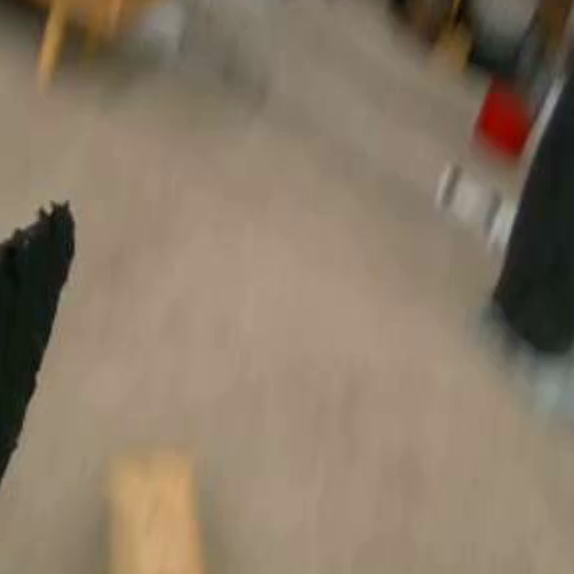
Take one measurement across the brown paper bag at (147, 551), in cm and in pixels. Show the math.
Physical size ≈ 9.2 cm
Opposite edges: (107, 551), (203, 551)
Size in the image = 203 - 107 = 96 px
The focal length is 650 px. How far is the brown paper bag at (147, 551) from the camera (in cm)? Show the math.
Distance = focal length * physical size / size in the image = 650 * 9.2 / 96 = 62.3 cm
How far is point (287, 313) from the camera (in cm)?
114.3
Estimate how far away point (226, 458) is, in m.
0.842
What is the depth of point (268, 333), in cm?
108.1
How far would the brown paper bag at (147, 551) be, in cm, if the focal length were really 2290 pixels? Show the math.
Distance = focal length * physical size / size in the image = 2290 * 9.2 / 96 = 219.5 cm
